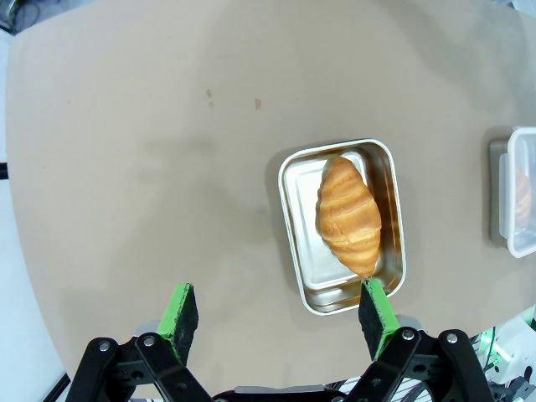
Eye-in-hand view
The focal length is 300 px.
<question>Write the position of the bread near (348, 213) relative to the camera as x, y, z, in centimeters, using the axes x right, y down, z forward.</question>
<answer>[8.7, 0.9, 32.1]</answer>
